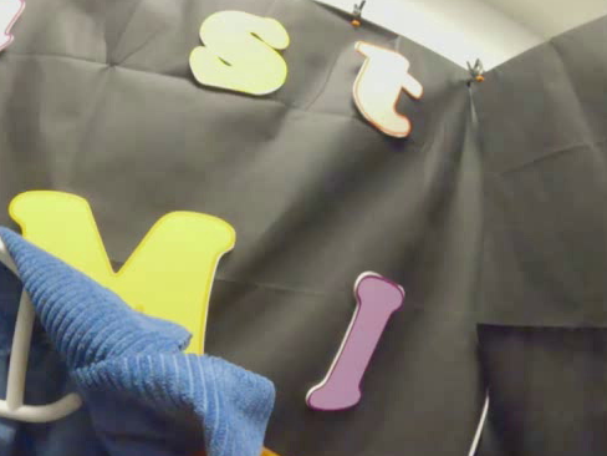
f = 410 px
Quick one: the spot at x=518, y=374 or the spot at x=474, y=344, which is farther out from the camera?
spot at x=474, y=344
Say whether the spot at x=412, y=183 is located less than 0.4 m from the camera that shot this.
No
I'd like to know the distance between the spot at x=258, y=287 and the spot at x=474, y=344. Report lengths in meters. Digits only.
0.530
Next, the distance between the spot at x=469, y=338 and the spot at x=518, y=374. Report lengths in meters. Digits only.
0.149
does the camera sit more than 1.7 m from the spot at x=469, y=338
No
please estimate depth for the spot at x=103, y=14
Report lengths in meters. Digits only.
0.600
